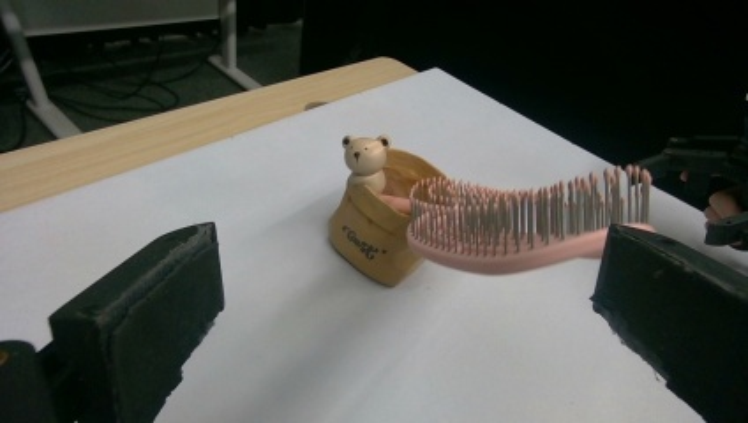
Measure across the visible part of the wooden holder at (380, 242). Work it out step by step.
True span ≈ 9.8 cm
Opposite edges: (365, 276), (393, 150)
Span in pixels = √((393 - 365)² + (276 - 150)²) = 129 px
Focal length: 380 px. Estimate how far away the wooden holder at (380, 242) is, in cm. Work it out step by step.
Depth = focal length × true span / span in pixels = 380 × 9.8 / 129 = 28.9 cm
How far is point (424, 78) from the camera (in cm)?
60.5
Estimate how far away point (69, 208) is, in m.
0.282
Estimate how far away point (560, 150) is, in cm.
53.6
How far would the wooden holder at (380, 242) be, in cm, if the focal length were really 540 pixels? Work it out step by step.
Depth = focal length × true span / span in pixels = 540 × 9.8 / 129 = 41.0 cm
